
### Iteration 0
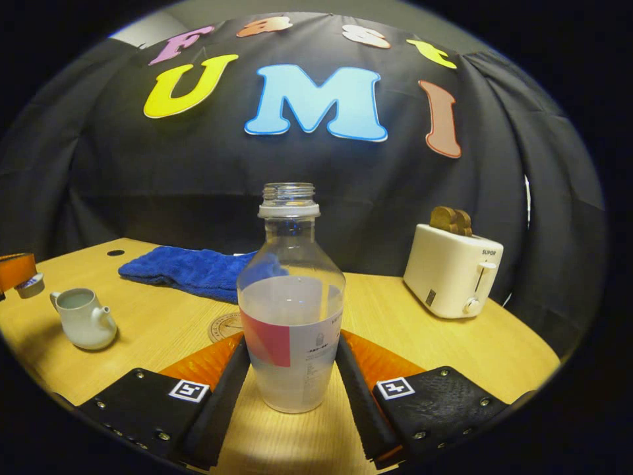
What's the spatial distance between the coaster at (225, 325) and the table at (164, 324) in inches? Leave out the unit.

3.5

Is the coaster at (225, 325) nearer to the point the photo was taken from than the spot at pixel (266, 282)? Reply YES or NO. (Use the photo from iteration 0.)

NO

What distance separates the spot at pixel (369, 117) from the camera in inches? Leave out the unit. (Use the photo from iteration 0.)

17.3


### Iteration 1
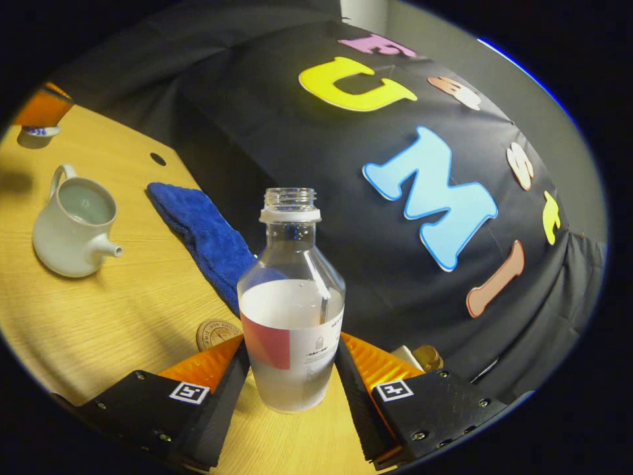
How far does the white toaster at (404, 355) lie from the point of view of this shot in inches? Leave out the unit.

14.6

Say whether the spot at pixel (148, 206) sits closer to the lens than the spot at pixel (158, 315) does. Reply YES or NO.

NO

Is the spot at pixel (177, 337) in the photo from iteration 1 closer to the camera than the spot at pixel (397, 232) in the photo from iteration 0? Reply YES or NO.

YES

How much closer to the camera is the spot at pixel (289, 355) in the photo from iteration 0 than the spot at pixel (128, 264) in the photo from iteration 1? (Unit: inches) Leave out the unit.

3.2

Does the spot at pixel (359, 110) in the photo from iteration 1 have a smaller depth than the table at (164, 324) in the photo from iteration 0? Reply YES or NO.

NO

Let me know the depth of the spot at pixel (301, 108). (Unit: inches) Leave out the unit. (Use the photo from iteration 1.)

19.4

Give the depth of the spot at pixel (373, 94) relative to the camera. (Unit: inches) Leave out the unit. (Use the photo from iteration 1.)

19.2

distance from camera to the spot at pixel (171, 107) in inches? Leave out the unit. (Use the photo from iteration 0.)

16.4

